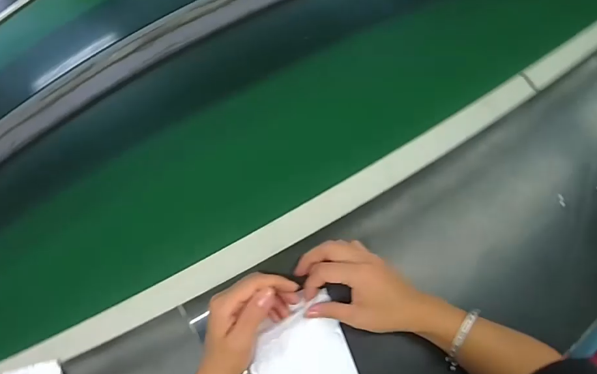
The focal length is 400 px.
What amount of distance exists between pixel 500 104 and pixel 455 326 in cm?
28.8

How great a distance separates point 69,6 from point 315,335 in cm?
73.9

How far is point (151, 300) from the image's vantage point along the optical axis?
0.416m

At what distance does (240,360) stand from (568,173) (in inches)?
18.30

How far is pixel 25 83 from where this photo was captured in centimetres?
61.8

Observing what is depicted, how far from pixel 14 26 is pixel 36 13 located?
0.053 metres

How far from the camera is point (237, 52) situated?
0.518m

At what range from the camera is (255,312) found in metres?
0.328

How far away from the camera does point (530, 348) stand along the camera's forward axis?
1.128 feet

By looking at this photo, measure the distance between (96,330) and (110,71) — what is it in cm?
36.5

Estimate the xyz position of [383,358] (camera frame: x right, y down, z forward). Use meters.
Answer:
(0.093, 0.174, 0.383)

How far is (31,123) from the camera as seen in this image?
1.678ft

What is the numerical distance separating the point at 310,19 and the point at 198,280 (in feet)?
1.252

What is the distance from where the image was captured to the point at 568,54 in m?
0.510

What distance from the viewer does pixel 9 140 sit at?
507 mm

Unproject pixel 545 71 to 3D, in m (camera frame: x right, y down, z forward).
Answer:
(0.374, -0.168, 0.498)

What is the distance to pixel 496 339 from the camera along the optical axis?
348 millimetres

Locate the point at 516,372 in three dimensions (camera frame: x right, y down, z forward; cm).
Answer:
(23.1, 18.4, 33.5)
